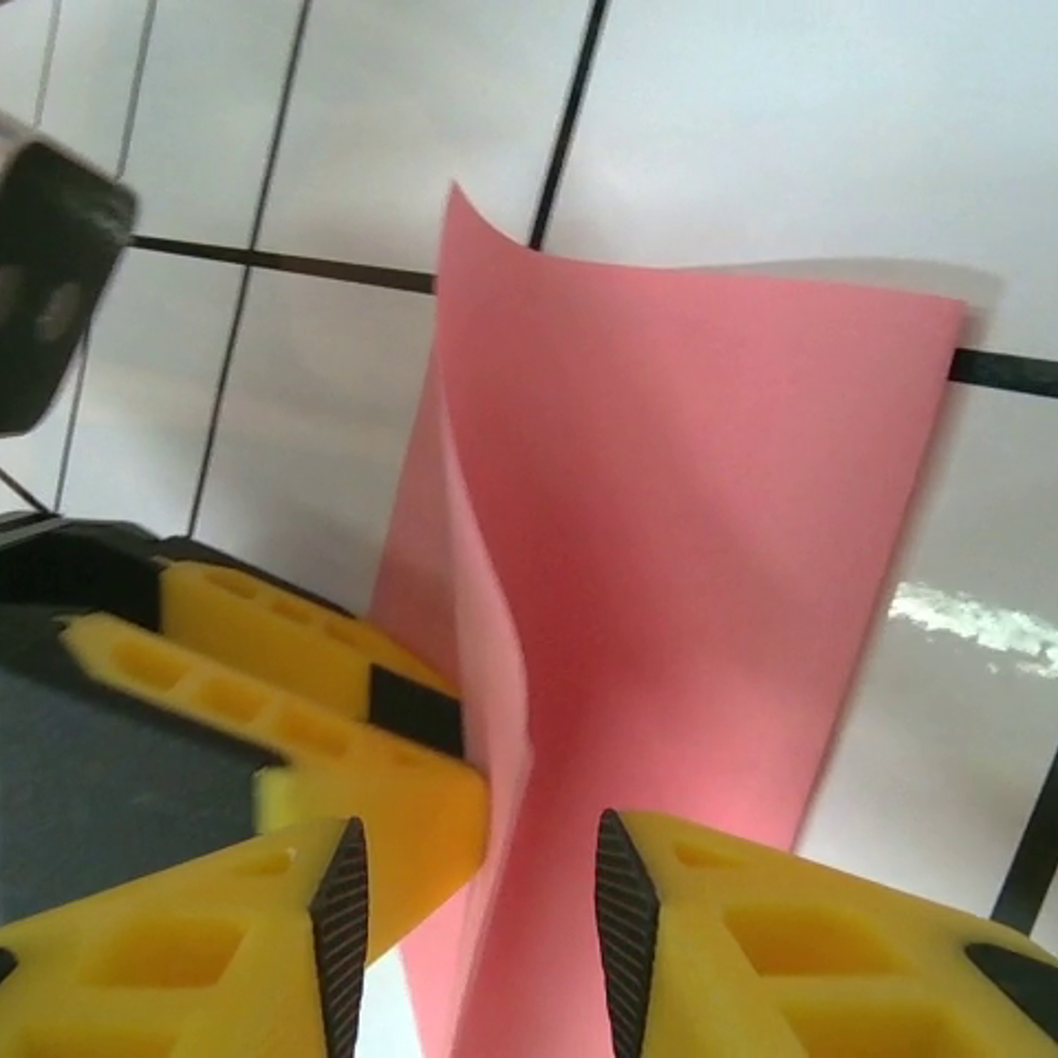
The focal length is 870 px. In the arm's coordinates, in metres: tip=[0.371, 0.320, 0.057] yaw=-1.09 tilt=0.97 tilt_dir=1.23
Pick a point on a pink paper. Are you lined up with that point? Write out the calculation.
Pink paper: pixel (657, 474)
Going straight down, the gripper lands at: (699, 816)
Gap right in the image ≈ -0.002 m
Gap up in the image ≈ 0.050 m
Image right, in the arm's axes = (cos(yaw), sin(yaw)) = (cos(-1.09), sin(-1.09)) = (0.462, -0.887)
Image up, in the arm's axes = (-sin(yaw), cos(yaw)) = (0.887, 0.462)
Move = gap right · image right + gap up · image up = -0.002 · (0.462, -0.887) + 0.050 · (0.887, 0.462) = (0.043, 0.025) m
New position = tip + move = (0.371, 0.320) + (0.043, 0.025) = (0.414, 0.345) m
Length of the move = √(0.043² + 0.025²) = 0.050 m
Lined up (within 0.02 m)? 0.050 ≥ 0.02, so no
